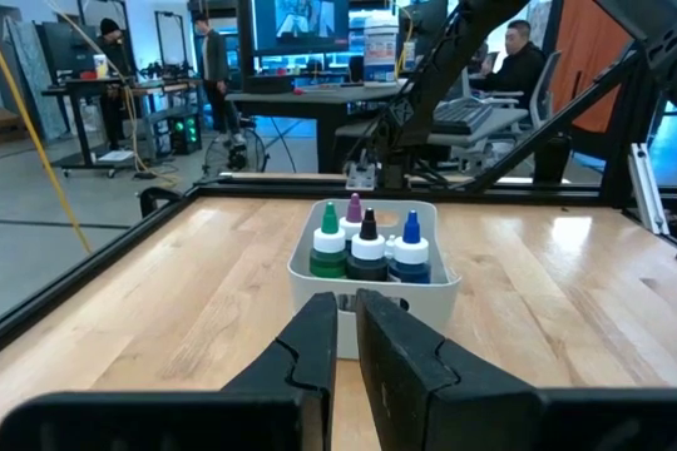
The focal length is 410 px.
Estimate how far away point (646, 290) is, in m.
0.436
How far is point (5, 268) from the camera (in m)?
2.359
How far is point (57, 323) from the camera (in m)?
0.418
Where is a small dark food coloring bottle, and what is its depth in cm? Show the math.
Pixel: (366, 268)
Opposite edges: (351, 244), (384, 244)
Apparent size = 384 - 351 = 33 px
True size: about 2.7 cm
Distance = focal length * true size / apparent size = 410 * 2.7 / 33 = 33.5 cm
